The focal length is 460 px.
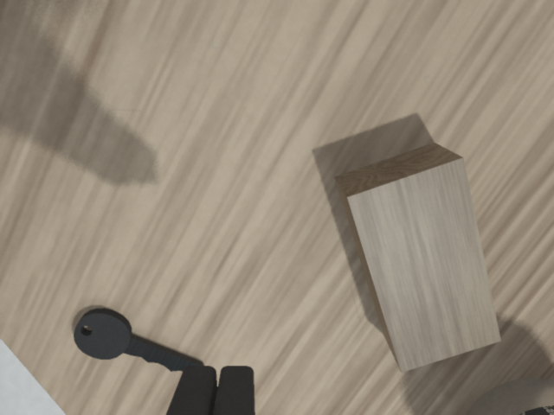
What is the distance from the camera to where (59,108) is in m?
0.136

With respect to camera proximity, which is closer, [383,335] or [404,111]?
[404,111]

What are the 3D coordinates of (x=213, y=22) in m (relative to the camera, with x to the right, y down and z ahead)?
(-0.018, -0.053, 0.131)

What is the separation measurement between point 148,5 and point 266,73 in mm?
38

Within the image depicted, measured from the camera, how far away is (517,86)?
142 millimetres

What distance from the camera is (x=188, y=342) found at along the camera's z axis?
0.547 ft

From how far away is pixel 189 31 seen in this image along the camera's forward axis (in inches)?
5.17

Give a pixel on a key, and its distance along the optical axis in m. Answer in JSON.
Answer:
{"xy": [121, 340], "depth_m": 0.161}

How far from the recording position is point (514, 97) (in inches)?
5.64

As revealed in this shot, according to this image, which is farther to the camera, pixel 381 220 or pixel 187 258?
pixel 187 258

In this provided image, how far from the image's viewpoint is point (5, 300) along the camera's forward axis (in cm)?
15.7

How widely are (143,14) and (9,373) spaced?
5.30 inches

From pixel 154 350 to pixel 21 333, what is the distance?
1.85 inches

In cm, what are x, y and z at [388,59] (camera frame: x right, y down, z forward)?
(3.3, -4.5, 13.7)

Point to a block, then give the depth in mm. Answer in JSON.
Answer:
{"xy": [421, 254], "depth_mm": 136}

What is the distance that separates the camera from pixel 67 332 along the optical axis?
0.532 ft

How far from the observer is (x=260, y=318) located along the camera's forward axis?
0.541 ft

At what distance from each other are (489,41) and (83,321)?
0.159 m
